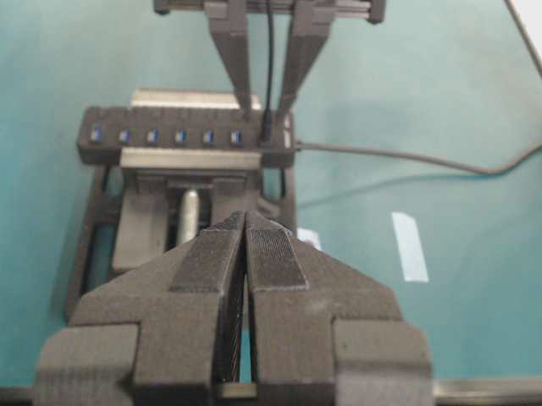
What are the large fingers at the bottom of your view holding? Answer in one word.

Nothing

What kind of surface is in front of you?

It is a flat, plain blue-green surface.

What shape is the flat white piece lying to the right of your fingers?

A narrow rectangular strip

How far is the fixed hub at pixel (182,136) from where the picture was taken? Roughly is fine. Tell me briefly.

391 millimetres or so.

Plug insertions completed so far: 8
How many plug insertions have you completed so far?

I have completed 8 plug insertions so far.

